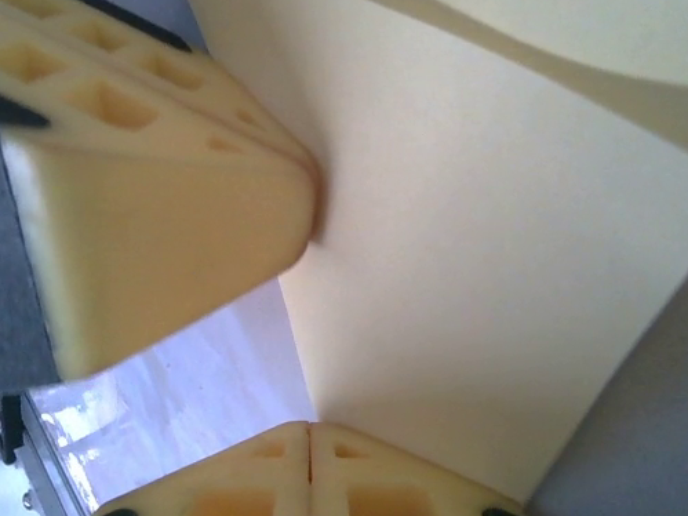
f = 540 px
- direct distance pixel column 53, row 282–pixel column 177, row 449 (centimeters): 9.9
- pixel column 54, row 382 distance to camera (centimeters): 6.9
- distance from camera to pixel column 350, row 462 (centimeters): 7.6
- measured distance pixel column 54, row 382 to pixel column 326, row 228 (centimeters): 4.4
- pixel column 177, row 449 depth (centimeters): 14.5
